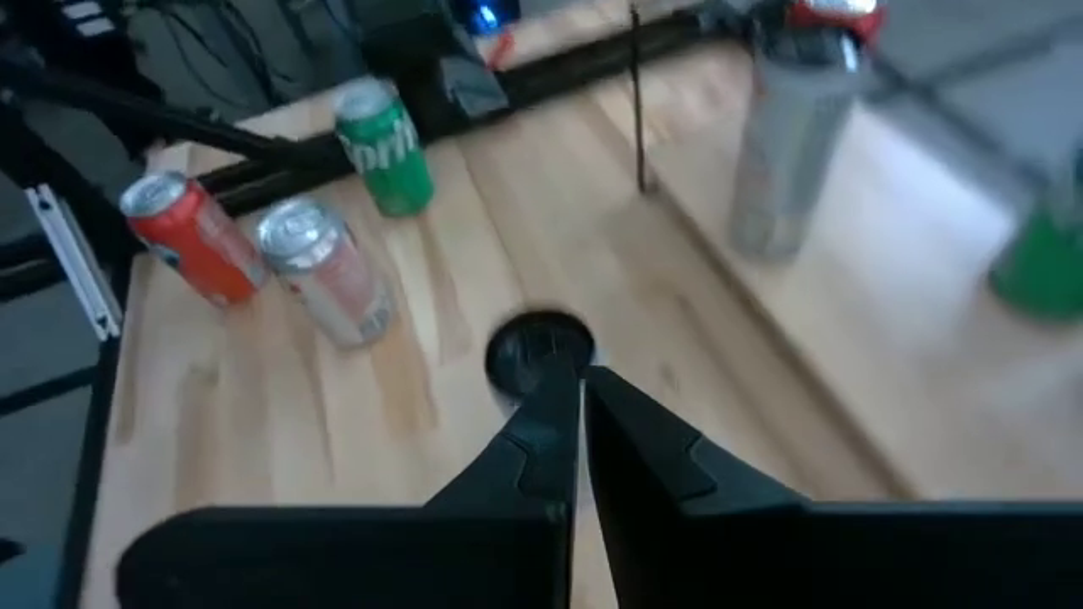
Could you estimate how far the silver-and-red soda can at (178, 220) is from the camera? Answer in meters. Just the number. 0.448
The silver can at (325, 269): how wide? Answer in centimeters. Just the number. 5.8
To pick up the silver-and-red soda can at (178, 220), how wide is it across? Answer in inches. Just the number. 2.5
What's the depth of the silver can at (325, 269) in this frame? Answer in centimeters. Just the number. 39.9
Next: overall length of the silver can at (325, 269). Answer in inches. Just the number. 5.2
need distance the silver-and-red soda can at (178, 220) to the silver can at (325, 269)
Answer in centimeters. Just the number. 15.6
